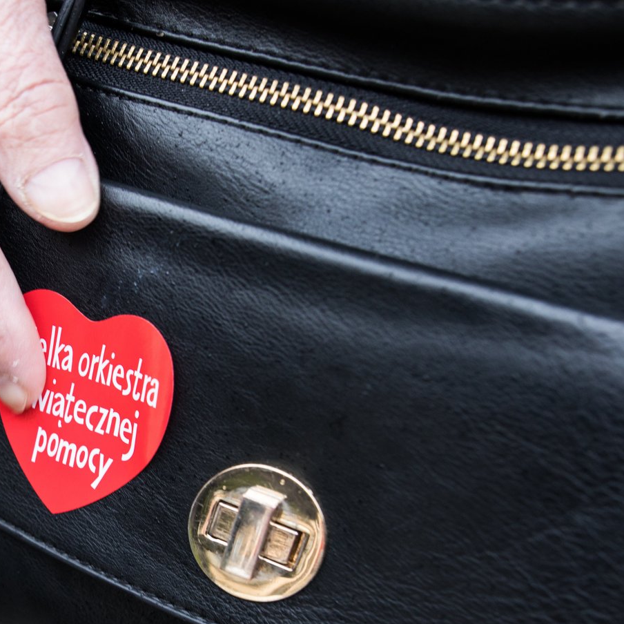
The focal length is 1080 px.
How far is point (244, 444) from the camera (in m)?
0.239
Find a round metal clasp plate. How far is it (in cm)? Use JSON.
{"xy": [257, 532], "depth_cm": 23.8}
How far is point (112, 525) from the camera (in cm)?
25.8
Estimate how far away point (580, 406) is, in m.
0.211
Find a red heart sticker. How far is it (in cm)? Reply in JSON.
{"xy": [91, 404], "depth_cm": 26.1}
